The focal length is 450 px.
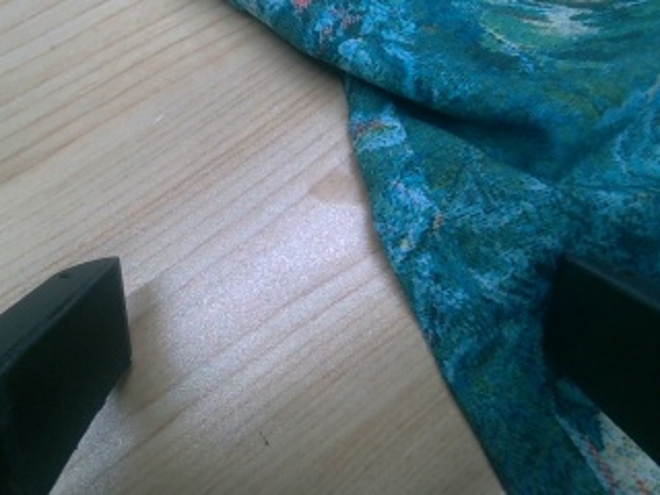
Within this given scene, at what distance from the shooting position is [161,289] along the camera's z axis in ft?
0.329

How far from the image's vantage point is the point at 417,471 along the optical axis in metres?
0.093

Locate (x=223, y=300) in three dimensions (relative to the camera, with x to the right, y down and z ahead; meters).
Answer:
(-0.024, 0.012, 0.101)

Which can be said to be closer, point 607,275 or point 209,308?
point 607,275

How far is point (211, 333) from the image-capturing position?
0.098m

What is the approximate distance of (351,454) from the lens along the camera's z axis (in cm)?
9.3

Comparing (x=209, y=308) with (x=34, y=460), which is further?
(x=209, y=308)

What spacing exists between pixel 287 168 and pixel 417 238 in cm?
3.9

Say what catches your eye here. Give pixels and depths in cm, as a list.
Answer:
- bare table [108, 155]: 10.9 cm

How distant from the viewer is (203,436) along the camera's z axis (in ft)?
0.300

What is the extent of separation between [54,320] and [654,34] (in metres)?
0.134

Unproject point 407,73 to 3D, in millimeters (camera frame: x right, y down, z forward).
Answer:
(17, -38, 99)

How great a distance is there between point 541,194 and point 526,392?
3.8cm

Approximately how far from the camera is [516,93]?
9.7 centimetres

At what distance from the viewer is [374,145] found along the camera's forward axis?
0.100 meters

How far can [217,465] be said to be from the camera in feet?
0.296

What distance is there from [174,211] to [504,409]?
83 mm

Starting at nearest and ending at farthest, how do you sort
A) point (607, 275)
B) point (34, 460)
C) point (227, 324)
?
1. point (34, 460)
2. point (607, 275)
3. point (227, 324)
